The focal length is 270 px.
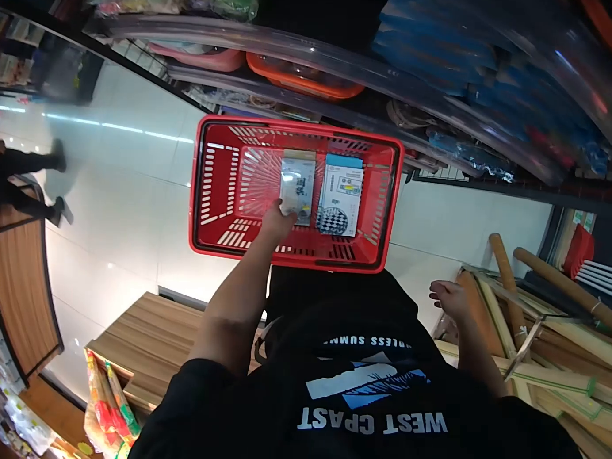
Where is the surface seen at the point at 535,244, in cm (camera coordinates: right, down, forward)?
(150.9, 11.8, 132.7)

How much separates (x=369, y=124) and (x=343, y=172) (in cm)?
15.7

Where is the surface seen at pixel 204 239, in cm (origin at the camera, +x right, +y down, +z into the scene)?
(-24.8, 2.4, 63.4)

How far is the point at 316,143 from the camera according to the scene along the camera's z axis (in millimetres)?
774

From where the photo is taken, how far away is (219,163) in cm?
66.2

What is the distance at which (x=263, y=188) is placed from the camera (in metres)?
0.82

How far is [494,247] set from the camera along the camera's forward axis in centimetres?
129.2

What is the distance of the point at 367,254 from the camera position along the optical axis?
0.67 metres

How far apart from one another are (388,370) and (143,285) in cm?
150.3

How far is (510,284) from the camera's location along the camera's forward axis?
107.3 cm

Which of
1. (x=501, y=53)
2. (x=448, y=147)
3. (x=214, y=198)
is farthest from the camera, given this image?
(x=214, y=198)

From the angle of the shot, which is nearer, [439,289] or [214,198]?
[439,289]

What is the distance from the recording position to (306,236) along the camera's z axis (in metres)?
0.79

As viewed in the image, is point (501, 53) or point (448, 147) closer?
point (501, 53)

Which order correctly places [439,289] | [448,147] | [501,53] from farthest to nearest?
[439,289] → [448,147] → [501,53]

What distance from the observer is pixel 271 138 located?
0.76m

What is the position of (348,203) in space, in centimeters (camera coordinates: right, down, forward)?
(12.1, -7.4, 76.1)

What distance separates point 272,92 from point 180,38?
0.29 m

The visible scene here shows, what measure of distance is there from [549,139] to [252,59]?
1.815ft

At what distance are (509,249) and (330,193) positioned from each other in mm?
1358

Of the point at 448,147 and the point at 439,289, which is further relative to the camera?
the point at 439,289

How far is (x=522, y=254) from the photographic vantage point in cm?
123.2

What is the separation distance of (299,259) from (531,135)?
55.5cm
